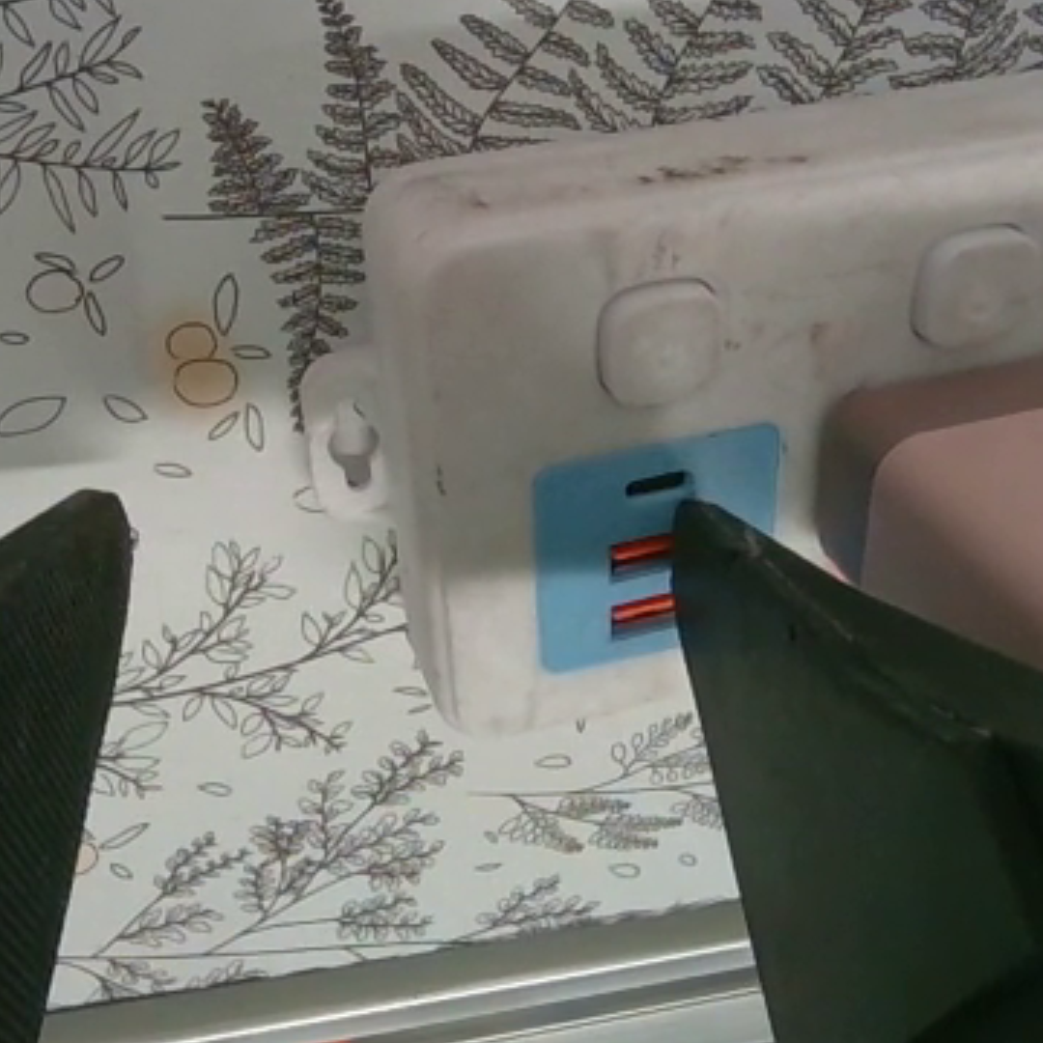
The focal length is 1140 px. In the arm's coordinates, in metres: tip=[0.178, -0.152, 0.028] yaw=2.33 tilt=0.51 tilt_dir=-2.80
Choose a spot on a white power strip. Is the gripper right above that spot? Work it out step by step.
White power strip: pixel (592, 302)
Spot straight below the gripper: (395, 519)
Gap right in the picture ≈ 0.021 m
Gap up in the picture ≈ 0.032 m
Picture right, in the arm's axes = (cos(yaw), sin(yaw)) = (cos(2.33), sin(2.33)) = (-0.688, 0.725)
Picture up, in the arm's axes = (-sin(yaw), cos(yaw)) = (-0.725, -0.688)
Move = gap right × picture right + gap up × picture up = 0.021 × (-0.688, 0.725) + 0.032 × (-0.725, -0.688) = (-0.038, -0.007) m
Goal = tip + move = (0.178, -0.152) + (-0.038, -0.007) = (0.140, -0.159) m
Length of the move = √((-0.038)² + (-0.007)²) = 0.039 m
Lined up (within 0.02 m)? 0.039 ≥ 0.02, so no
